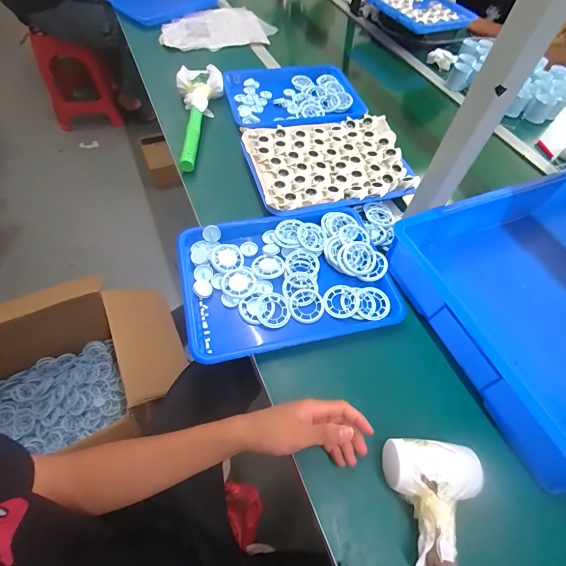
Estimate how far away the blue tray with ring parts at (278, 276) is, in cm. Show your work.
Edge pixels: (184, 307), (388, 262)
Physical size ≈ 35.1 cm
Size in pixels = sqrt((388 - 184)^2 + (307 - 262)^2) = 209 px
Focal length ≈ 330 px
Distance = focal length * physical size / size in pixels = 330 * 35.1 / 209 = 55.4 cm
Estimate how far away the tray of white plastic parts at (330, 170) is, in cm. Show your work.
Edge pixels: (255, 173), (401, 149)
Physical size ≈ 31.2 cm
Size in pixels = sqrt((401 - 255)^2 + (173 - 149)^2) = 148 px
Distance = focal length * physical size / size in pixels = 330 * 31.2 / 148 = 69.6 cm
